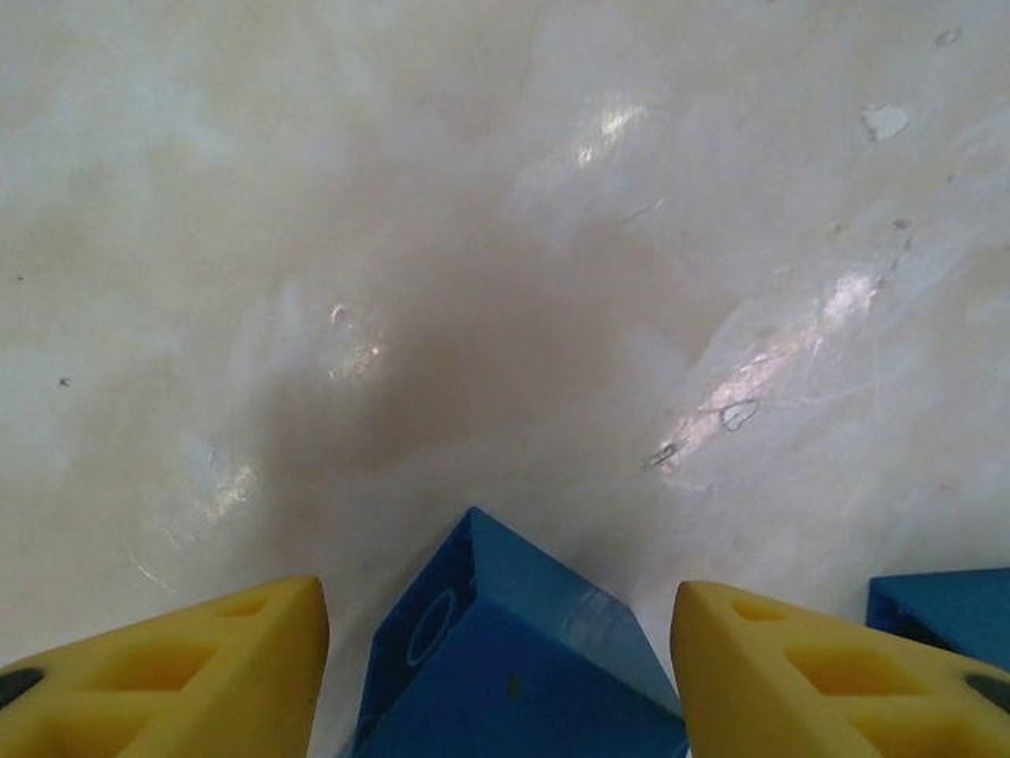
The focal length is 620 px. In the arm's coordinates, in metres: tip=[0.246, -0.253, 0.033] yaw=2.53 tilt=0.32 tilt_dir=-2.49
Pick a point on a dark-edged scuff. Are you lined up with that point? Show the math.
Dark-edged scuff: at (736, 416)
Spot straight below the gripper: (499, 611)
Error right in the image ≈ 0.045 m
Error up in the image ≈ 0.026 m
Image right, in the arm's axes = (cos(yaw), sin(yaw)) = (cos(2.53), sin(2.53)) = (-0.819, 0.574)
Image up, in the arm's axes = (-sin(yaw), cos(yaw)) = (-0.574, -0.819)
Move = error right · image right + error up · image up = 0.045 · (-0.819, 0.574) + 0.026 · (-0.574, -0.819) = (-0.052, 0.005) m
Goal = tip + move = (0.246, -0.253) + (-0.052, 0.005) = (0.194, -0.248) m
Length of the move = √((-0.052)² + 0.005²) = 0.052 m
Lined up (within 0.02 m)? 0.052 ≥ 0.02, so no
